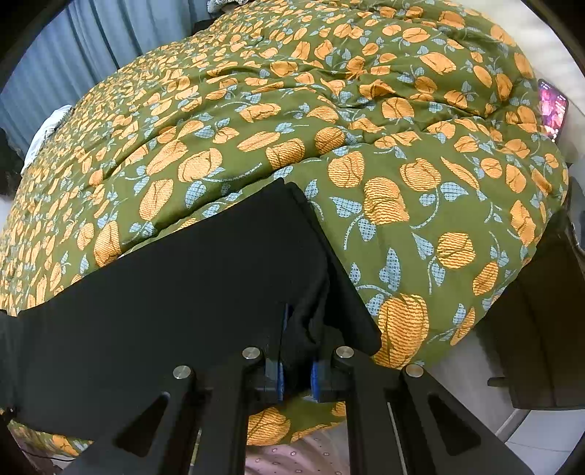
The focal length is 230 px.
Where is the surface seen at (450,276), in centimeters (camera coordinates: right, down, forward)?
(10.1, 1.7, 12.2)

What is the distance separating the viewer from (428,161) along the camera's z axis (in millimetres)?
159

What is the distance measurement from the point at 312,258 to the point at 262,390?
7.4 centimetres

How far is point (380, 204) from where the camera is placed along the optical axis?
139 millimetres

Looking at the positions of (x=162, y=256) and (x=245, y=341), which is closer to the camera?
(x=245, y=341)

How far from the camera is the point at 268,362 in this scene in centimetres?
7.3

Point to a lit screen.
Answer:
(551, 109)

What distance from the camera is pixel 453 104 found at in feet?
0.63

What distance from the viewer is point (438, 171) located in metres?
0.15

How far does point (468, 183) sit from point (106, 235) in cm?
34.3

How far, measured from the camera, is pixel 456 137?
0.570 feet

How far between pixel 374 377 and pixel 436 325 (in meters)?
0.08

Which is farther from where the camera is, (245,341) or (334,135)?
(334,135)

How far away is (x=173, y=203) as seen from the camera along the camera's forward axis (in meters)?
0.17

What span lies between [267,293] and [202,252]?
0.05 meters

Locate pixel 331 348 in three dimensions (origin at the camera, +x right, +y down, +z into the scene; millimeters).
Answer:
(14, 38, 82)

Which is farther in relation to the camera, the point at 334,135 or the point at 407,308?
the point at 334,135

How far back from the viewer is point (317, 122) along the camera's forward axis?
7.65 inches
